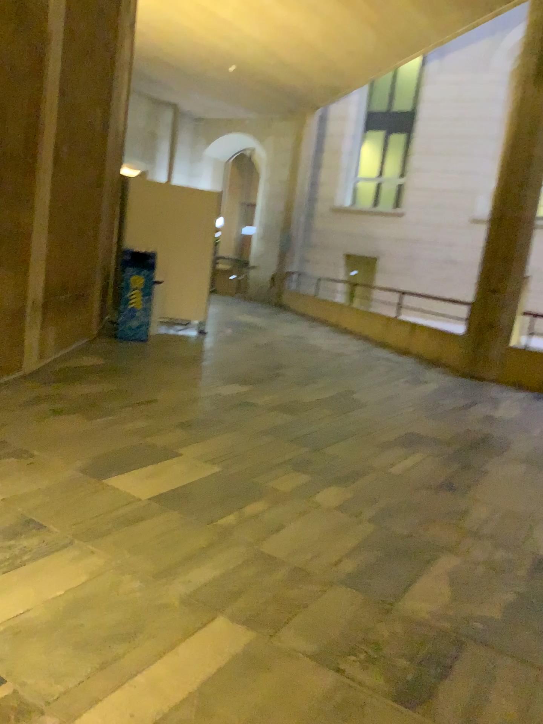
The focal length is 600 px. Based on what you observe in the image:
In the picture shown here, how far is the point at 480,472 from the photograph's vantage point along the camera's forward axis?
147 inches

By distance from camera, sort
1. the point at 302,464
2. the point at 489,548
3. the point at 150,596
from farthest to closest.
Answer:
1. the point at 302,464
2. the point at 489,548
3. the point at 150,596

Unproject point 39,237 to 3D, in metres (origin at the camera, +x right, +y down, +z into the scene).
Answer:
(-1.66, -0.84, 4.32)

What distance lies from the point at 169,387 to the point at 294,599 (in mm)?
2879

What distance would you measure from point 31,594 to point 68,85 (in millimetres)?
4004

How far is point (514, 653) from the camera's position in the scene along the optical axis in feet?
6.22

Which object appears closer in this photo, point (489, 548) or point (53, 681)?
point (53, 681)

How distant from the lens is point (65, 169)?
15.5 feet

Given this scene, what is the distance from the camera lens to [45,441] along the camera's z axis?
10.5ft

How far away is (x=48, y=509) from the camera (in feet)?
8.03

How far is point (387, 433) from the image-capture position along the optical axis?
172 inches

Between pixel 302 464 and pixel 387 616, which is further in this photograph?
pixel 302 464

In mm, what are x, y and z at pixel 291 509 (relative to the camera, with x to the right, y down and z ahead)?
(97, 720, 2787)

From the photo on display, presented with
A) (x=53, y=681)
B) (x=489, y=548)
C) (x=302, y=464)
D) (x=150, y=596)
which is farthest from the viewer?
(x=302, y=464)

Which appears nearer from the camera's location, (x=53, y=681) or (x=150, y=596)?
(x=53, y=681)

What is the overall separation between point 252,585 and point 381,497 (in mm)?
1174

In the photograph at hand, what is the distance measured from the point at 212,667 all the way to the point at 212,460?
168 cm

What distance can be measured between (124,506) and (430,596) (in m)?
1.29

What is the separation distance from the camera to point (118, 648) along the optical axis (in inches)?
65.8

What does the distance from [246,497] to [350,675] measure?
1237 millimetres

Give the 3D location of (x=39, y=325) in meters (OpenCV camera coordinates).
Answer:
(-1.77, -0.22, 4.61)

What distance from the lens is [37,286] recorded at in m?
4.40

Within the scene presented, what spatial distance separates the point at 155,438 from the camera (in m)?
3.51
